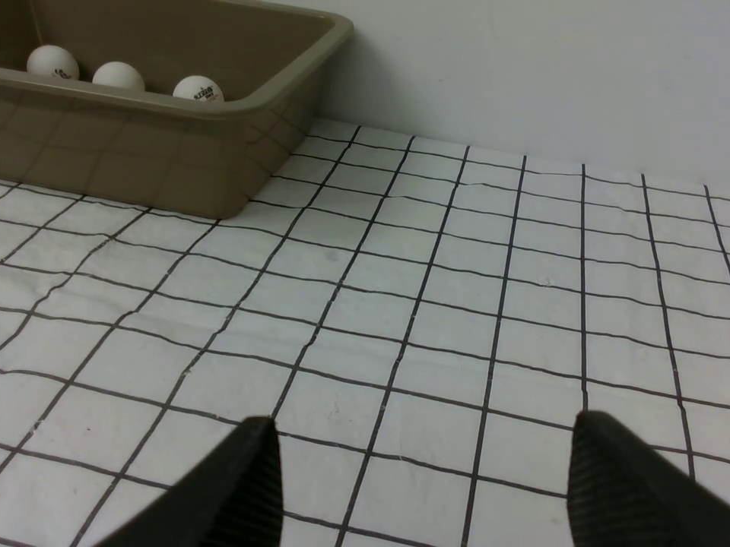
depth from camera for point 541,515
283 millimeters
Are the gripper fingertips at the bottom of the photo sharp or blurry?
They are blurry and out of focus.
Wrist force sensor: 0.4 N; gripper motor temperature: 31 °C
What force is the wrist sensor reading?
0.4 N
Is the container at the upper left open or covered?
It is open at the top.
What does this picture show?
A brownish bin with white balls in it stands on a white surface with a black grid pattern, with two dark gripper fingertips at the bottom edge.
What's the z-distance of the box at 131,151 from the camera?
437 millimeters
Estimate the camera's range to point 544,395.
342 millimeters
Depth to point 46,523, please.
274 millimeters
